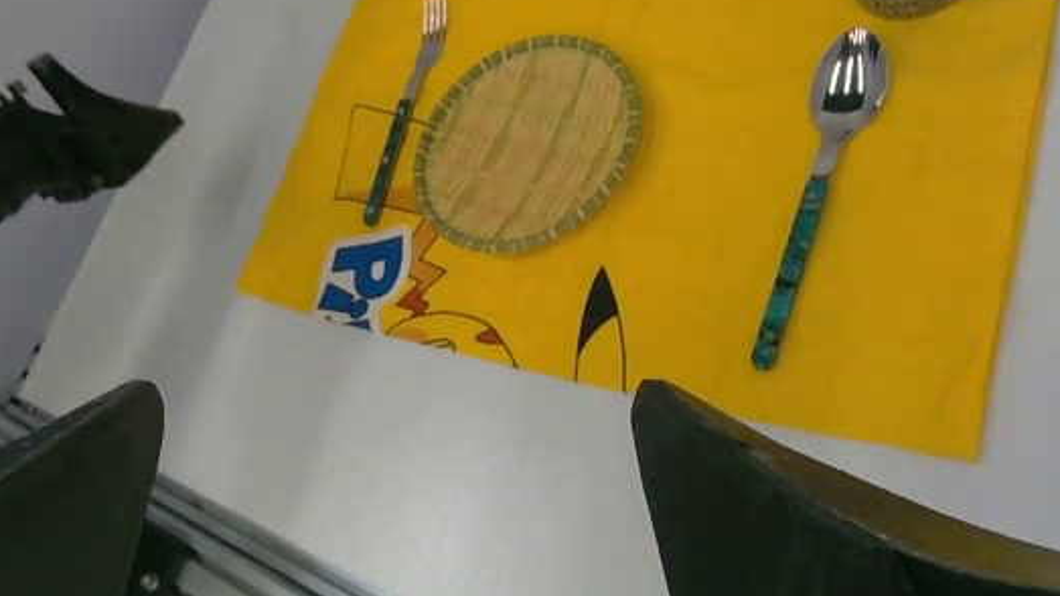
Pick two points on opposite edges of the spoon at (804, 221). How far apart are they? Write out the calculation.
Physical span ≈ 20.7 cm
Endpoints: (756, 366), (868, 31)
Span in the image = √((868 - 756)² + (366 - 31)²) = 353 px
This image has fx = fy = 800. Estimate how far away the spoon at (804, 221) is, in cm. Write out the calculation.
Depth = focal length × physical span / span in the image = 800 × 20.7 / 353 = 46.9 cm
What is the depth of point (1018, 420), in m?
0.377
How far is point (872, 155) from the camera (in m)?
0.458
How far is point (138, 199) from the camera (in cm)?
84.8
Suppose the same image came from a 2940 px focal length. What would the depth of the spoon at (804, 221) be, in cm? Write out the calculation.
Depth = focal length × physical span / span in the image = 2940 × 20.7 / 353 = 172.4 cm
